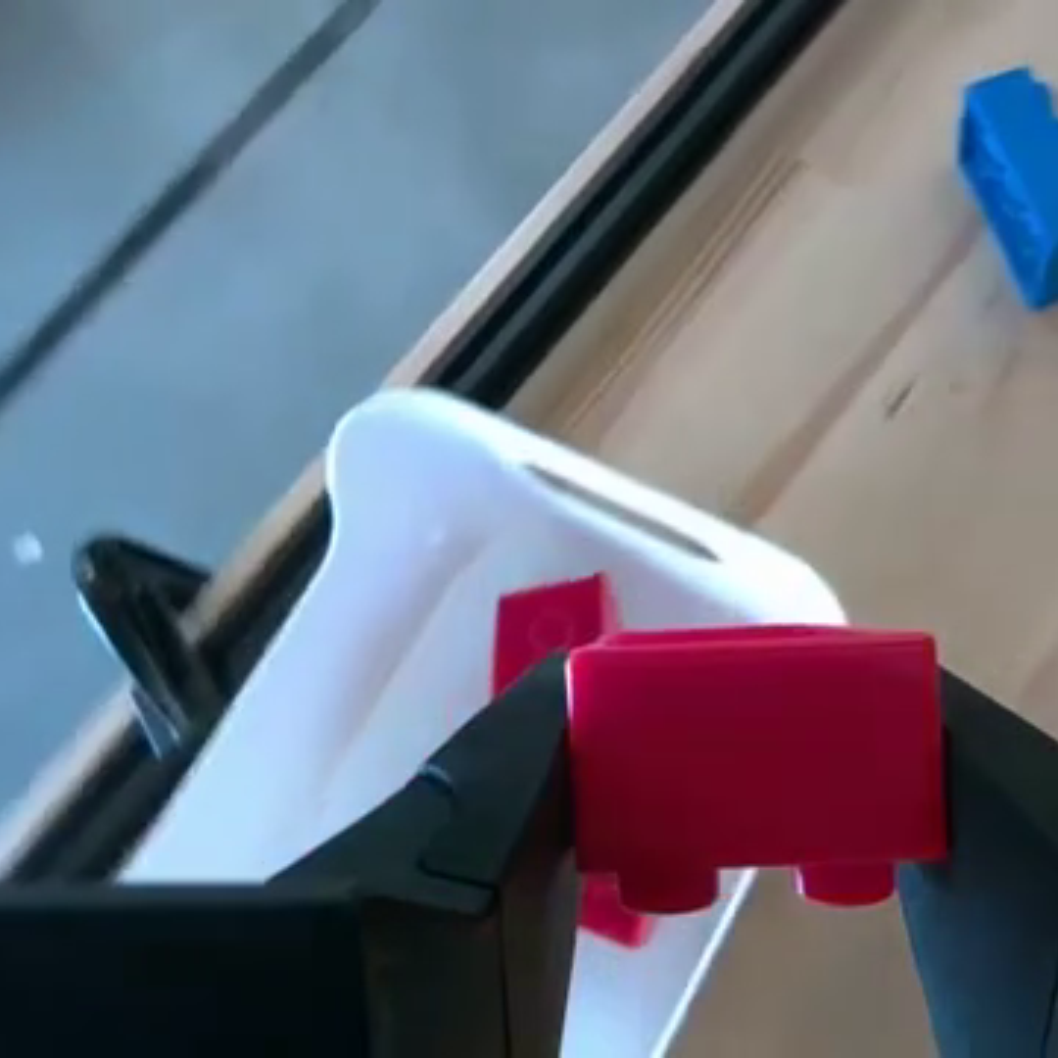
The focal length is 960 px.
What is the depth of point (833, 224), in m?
0.318
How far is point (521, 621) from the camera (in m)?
0.263
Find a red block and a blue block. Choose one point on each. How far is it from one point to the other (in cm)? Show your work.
Red block: pixel (753, 733), depth ≈ 8.1 cm
Blue block: pixel (1047, 216), depth ≈ 26.7 cm
Offset in the image plane ≈ 14.9 cm
Depth offset = 26.7 - 8.1 = 18.6 cm
Straight-line distance = sqrt(offset in the image plane^2 + depth offset^2) = sqrt(14.9^2 + 18.6^2) = 23.8 cm
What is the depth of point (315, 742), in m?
0.276
